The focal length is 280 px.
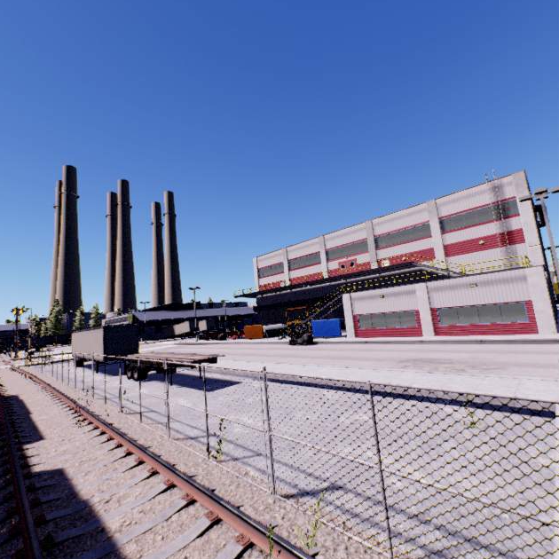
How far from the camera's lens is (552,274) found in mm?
72617

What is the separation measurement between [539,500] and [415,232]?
33971mm

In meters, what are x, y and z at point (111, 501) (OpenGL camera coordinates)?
(-3.00, -3.97, -5.08)

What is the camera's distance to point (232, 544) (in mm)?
3741

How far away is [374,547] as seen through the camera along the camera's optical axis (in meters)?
3.55

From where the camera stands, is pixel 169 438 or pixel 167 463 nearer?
pixel 167 463

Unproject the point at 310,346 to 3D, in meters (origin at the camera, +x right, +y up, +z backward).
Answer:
(3.12, -6.82, -28.81)

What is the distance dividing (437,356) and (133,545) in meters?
17.5

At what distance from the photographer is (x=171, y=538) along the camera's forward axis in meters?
4.05

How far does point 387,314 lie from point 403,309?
5.81 feet

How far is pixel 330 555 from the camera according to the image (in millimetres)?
3504

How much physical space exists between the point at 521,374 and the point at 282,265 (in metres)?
40.7

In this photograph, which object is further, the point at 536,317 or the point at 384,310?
the point at 384,310

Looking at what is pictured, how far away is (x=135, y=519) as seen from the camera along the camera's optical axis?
4526 millimetres

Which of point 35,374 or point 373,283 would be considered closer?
point 35,374

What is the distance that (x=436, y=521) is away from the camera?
4041 mm

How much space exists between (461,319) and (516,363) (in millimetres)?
11693

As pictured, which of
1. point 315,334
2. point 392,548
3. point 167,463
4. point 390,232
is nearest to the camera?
point 392,548

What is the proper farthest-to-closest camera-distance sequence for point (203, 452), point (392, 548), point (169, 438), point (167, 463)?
point (169, 438)
point (203, 452)
point (167, 463)
point (392, 548)

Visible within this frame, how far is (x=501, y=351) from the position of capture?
54.4 ft

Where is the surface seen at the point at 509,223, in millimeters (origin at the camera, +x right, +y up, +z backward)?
(23103, 5633, -28387)

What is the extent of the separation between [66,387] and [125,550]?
17.3 meters

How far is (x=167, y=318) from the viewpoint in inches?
3058
